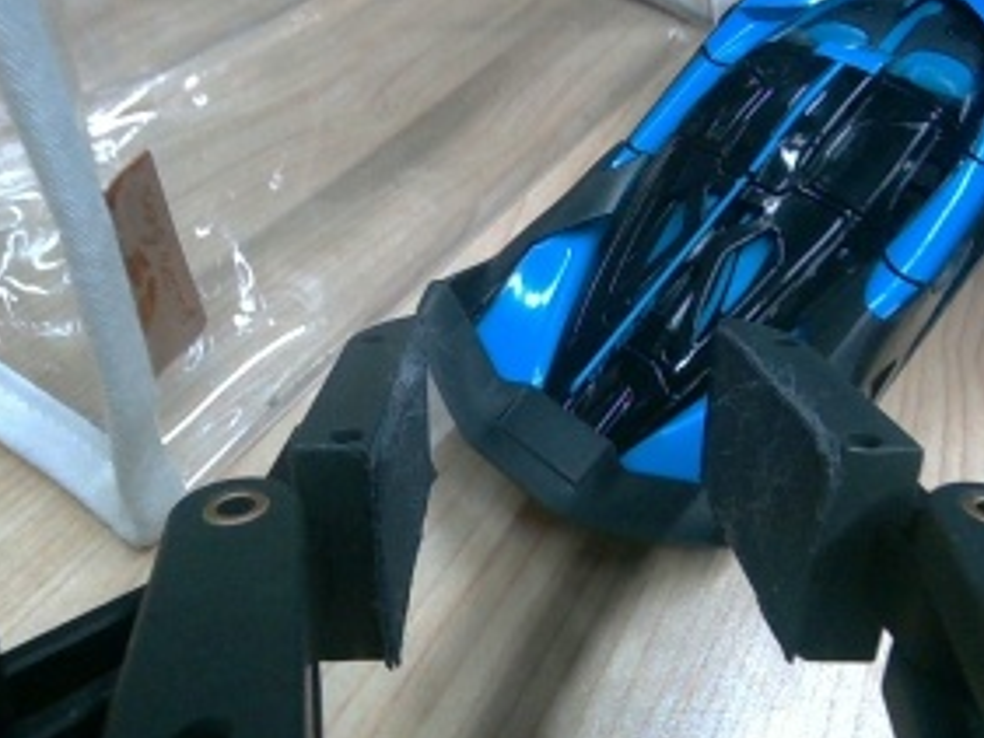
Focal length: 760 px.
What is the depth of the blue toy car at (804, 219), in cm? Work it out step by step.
Physical size ≈ 6.1 cm
Edge pixels: (674, 88), (918, 334)
Size in pixels = √((918 - 674)² + (334 - 88)²) = 346 px
Depth = focal length × physical size / size in pixels = 760 × 6.1 / 346 = 13.4 cm
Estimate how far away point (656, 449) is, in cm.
11.2
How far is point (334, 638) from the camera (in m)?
0.072
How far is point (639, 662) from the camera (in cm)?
12.4
